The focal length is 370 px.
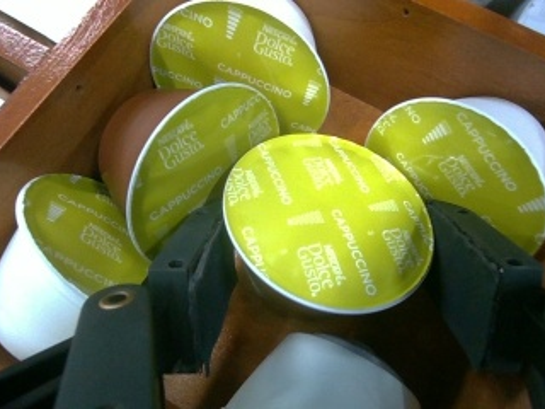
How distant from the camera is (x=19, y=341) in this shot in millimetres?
80

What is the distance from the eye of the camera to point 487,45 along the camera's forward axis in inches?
3.62

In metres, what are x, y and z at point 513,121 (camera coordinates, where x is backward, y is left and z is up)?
(-0.090, -0.061, 0.021)

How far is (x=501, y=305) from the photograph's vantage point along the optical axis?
0.06 metres

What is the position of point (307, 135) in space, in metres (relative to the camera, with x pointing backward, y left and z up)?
(-0.094, -0.009, 0.018)

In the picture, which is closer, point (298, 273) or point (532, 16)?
point (298, 273)

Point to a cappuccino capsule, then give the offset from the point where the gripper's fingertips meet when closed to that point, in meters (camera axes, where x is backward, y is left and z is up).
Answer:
[327,222], offset (0.034, 0.004, 0.004)

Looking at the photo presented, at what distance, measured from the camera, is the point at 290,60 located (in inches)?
3.87

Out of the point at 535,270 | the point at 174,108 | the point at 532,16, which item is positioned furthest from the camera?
the point at 532,16

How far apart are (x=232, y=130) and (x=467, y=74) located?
0.227 ft

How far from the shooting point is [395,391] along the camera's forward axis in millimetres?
77

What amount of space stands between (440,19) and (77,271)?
105 mm

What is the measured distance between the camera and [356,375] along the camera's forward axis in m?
0.08

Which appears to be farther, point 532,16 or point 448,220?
point 532,16

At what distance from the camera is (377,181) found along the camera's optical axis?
0.288 feet

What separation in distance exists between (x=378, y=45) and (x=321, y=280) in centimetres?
7.8

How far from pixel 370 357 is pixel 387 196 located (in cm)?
3.7

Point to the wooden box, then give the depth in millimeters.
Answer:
(477, 65), 98 millimeters

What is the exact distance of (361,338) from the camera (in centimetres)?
11.4
